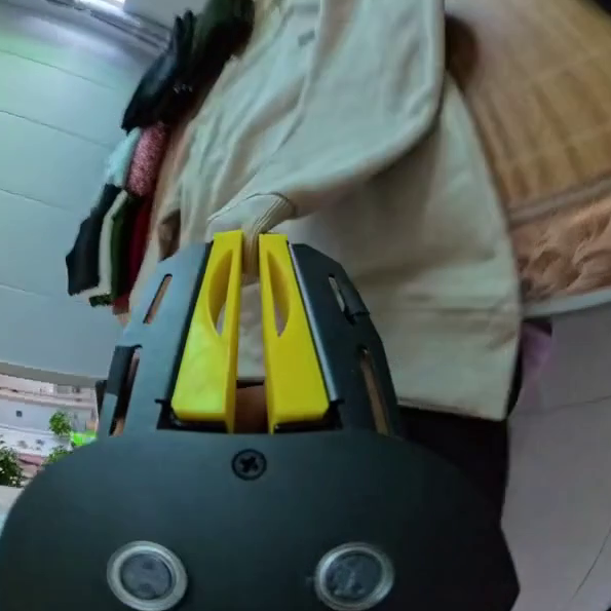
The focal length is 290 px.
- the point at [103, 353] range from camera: 172.3 cm
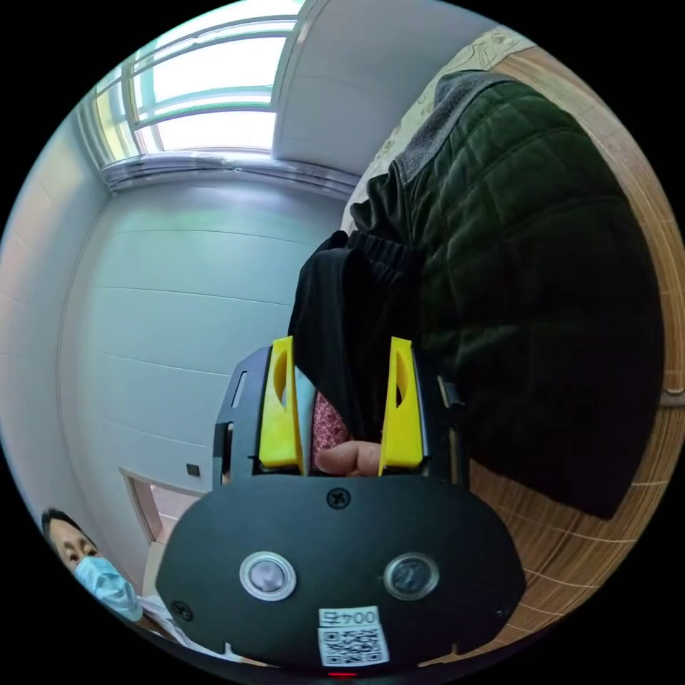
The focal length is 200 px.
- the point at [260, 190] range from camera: 160.2 cm
